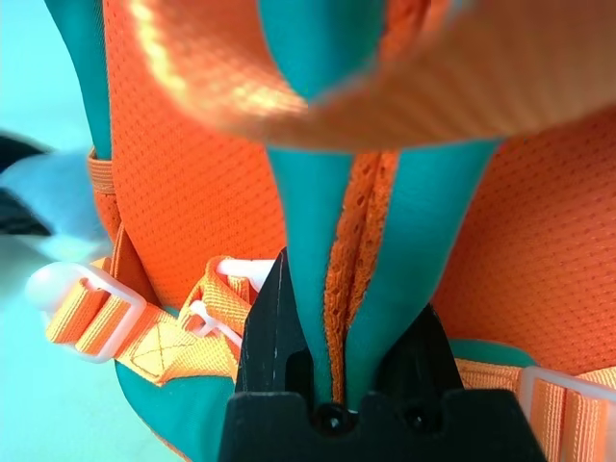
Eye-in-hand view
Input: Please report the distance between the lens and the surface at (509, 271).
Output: The camera is 102 millimetres from the surface at (509, 271).
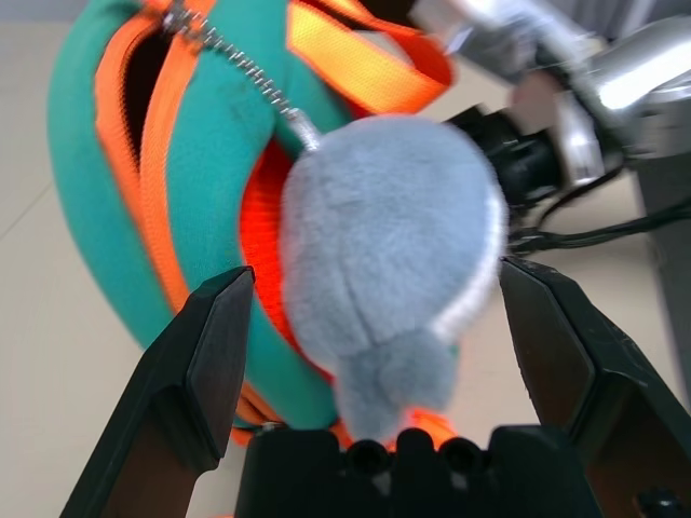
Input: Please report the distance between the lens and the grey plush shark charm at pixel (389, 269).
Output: The camera is 111 millimetres from the grey plush shark charm at pixel (389, 269).
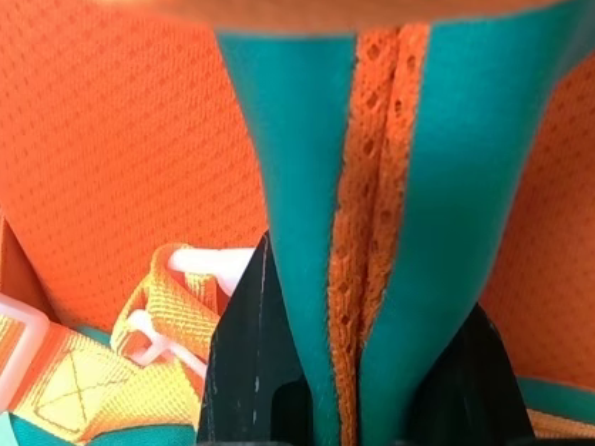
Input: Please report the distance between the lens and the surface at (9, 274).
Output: The camera is 138 millimetres from the surface at (9, 274).
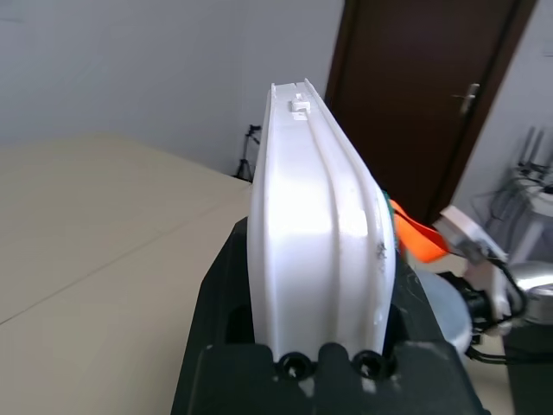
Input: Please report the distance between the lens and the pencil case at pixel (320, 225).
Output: The camera is 72 millimetres from the pencil case at pixel (320, 225).
